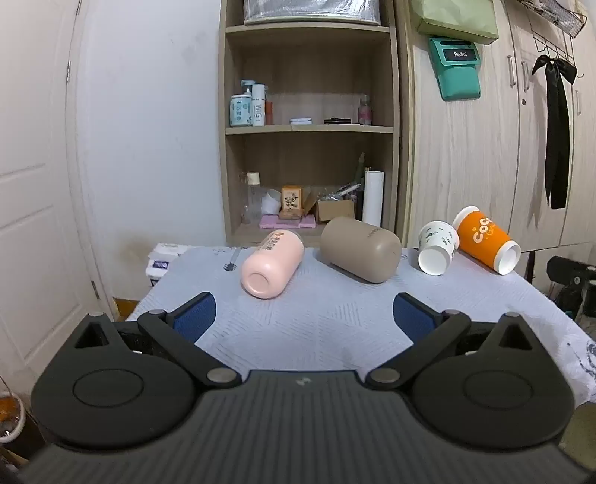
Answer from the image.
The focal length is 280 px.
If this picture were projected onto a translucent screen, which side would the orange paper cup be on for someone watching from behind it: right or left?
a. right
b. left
b
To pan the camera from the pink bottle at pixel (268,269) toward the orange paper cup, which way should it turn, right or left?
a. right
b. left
a
